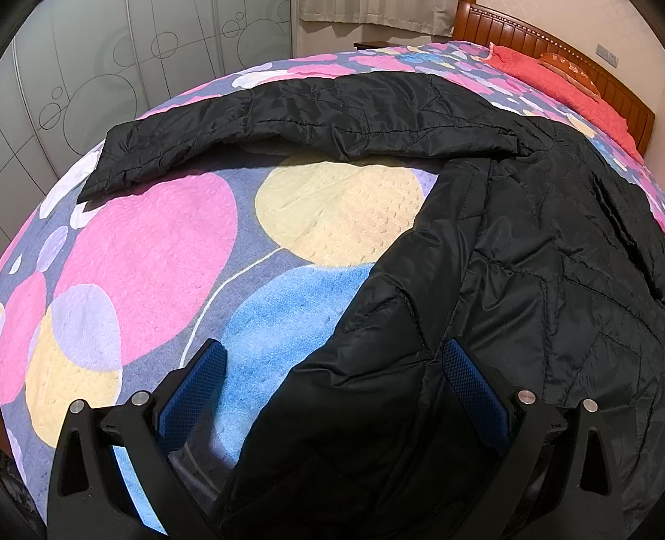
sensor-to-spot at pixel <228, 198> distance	15 cm
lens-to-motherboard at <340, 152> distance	Not in view
